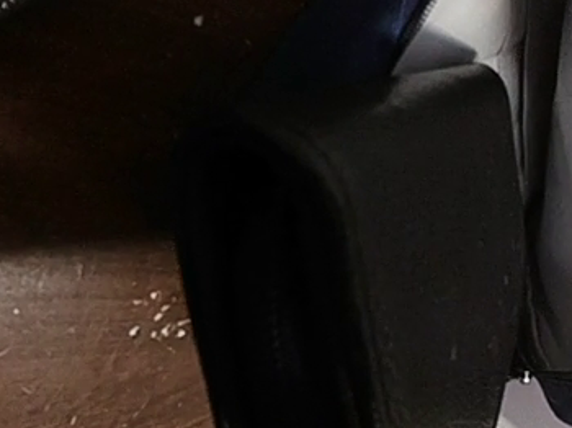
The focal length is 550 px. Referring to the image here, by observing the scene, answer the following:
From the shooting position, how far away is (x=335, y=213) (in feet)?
0.245

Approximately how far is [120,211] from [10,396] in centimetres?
6.0

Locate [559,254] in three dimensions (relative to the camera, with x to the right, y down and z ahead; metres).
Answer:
(0.160, 0.024, 0.295)

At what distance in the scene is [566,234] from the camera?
287 mm

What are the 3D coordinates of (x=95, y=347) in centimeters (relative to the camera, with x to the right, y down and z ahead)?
(-5.8, 3.9, 15.6)

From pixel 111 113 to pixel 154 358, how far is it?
8.9cm

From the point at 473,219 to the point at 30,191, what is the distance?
0.113 meters

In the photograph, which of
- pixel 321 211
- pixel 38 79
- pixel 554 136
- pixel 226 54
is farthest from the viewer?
pixel 554 136

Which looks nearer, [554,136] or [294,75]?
[294,75]

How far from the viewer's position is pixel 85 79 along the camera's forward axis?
0.399ft

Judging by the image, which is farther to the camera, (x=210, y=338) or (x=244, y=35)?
(x=244, y=35)

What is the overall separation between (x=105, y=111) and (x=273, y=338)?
7.7cm

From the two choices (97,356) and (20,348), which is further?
(97,356)

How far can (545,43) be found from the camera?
28.2cm

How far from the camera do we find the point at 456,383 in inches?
4.43

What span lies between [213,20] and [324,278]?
3.81 inches

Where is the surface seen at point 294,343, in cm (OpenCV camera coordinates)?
(0.1, 2.0, 8.2)

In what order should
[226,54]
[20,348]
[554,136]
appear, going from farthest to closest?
[554,136]
[226,54]
[20,348]

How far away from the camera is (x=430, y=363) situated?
3.86 inches

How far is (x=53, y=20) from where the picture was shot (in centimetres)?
10.8

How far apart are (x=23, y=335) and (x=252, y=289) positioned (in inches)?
3.30

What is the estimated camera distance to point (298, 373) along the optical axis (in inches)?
3.25

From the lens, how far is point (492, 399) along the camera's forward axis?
0.151 m
